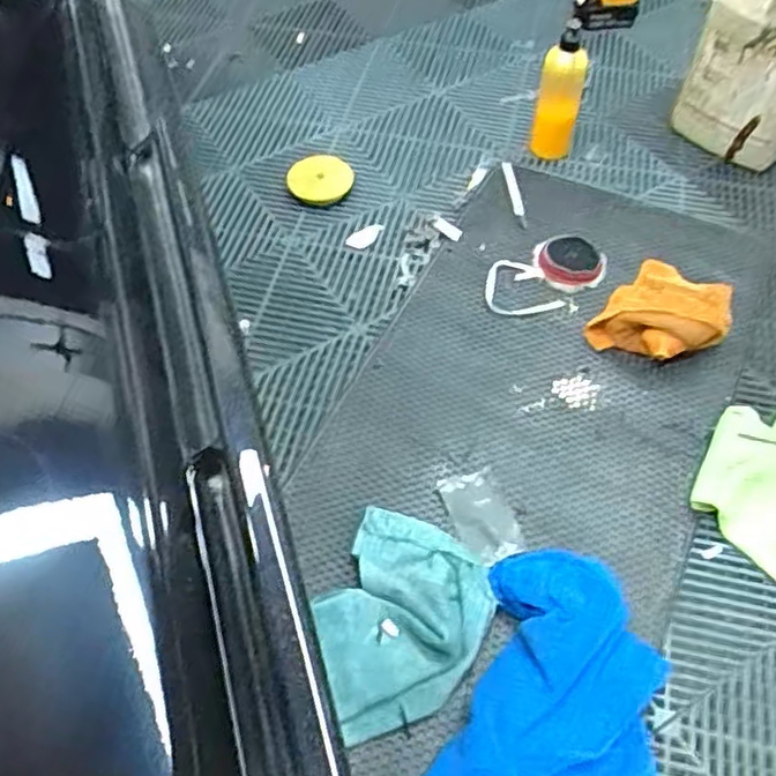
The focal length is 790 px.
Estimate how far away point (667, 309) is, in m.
0.940
